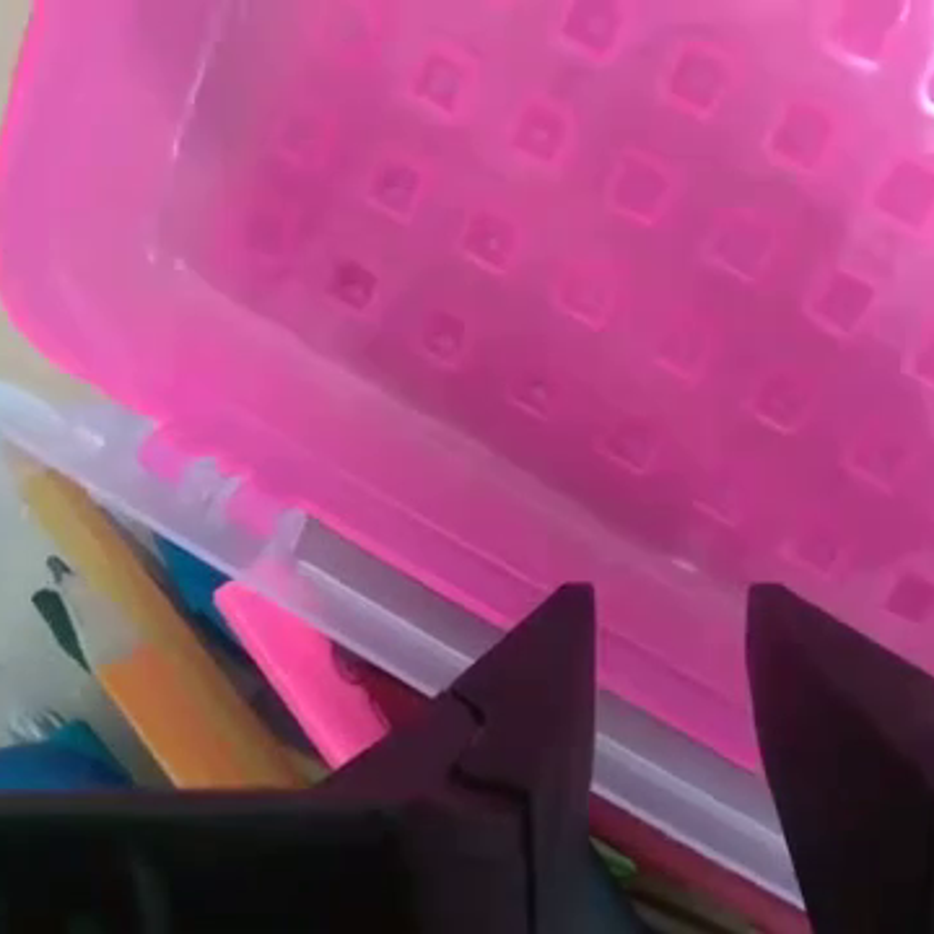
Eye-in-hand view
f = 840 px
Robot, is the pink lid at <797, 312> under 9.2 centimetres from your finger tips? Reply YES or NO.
YES
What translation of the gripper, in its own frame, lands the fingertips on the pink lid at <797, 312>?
right: 2.0 centimetres, up: 3.4 centimetres and forward: 2.8 centimetres
